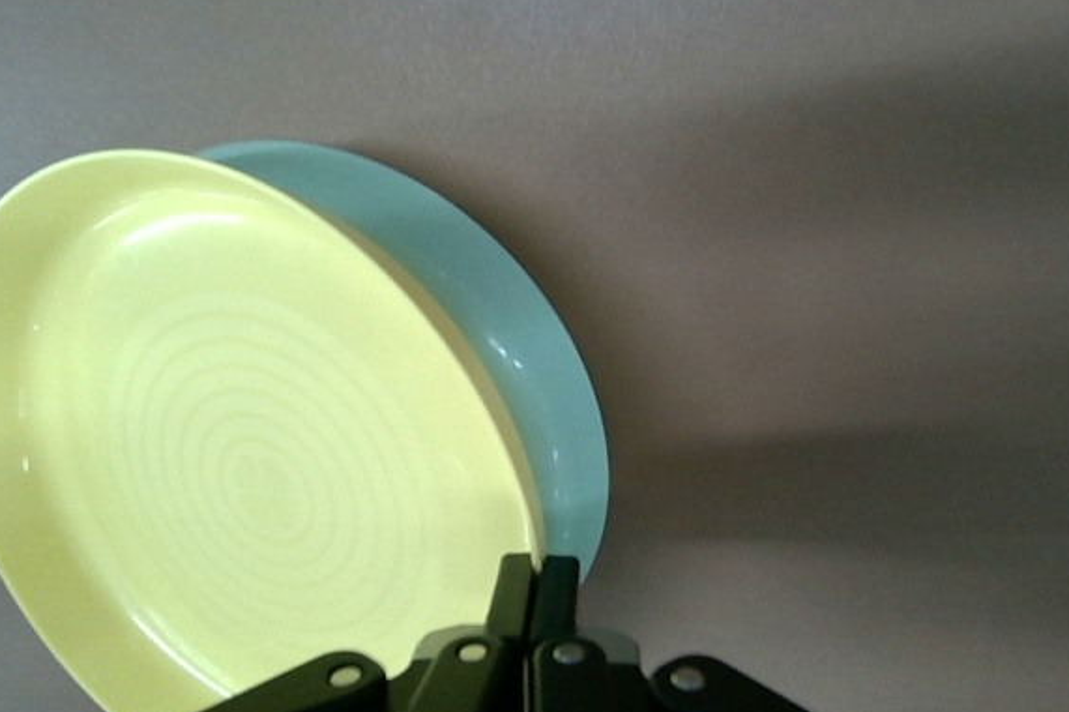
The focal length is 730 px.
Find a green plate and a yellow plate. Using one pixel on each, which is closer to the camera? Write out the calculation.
Green plate: at (532, 345), depth ~ 19.1 cm
Yellow plate: at (234, 448), depth ~ 21.3 cm
Comparison: 19.1 < 21.3
Closer: green plate
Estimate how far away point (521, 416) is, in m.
0.191
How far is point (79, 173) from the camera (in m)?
0.171
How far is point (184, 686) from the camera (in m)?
0.237
